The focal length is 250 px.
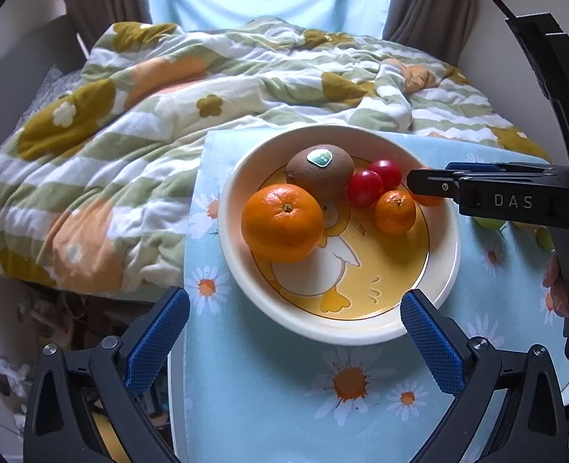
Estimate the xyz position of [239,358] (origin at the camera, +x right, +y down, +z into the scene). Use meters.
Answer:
(-0.033, 0.092, 0.165)

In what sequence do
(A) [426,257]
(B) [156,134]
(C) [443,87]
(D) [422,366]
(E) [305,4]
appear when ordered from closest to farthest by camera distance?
1. (D) [422,366]
2. (A) [426,257]
3. (B) [156,134]
4. (C) [443,87]
5. (E) [305,4]

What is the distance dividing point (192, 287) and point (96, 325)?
657mm

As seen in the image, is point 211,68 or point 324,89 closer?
point 324,89

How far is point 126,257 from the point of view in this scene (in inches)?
16.18

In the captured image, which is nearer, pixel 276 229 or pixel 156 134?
pixel 276 229

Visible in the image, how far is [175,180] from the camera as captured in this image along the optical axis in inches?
16.97

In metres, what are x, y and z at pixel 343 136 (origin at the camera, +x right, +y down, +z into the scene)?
(0.059, -0.095, 0.234)

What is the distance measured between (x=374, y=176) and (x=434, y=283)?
10.2cm

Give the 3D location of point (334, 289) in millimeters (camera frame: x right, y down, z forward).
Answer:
(37, 44, 185)

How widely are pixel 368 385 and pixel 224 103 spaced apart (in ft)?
2.016

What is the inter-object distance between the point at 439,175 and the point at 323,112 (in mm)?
508

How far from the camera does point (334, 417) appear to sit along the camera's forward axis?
14.4cm

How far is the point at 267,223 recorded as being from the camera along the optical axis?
0.161 meters

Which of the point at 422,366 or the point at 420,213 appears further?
the point at 420,213

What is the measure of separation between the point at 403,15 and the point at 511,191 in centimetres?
144.1

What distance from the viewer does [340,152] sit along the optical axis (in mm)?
208

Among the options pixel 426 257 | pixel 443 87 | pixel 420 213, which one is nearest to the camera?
pixel 426 257

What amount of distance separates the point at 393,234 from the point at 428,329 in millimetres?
138

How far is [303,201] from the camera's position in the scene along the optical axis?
0.169m

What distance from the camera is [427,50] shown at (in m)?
0.984

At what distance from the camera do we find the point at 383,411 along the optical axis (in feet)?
0.472

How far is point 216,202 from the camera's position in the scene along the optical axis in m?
0.227
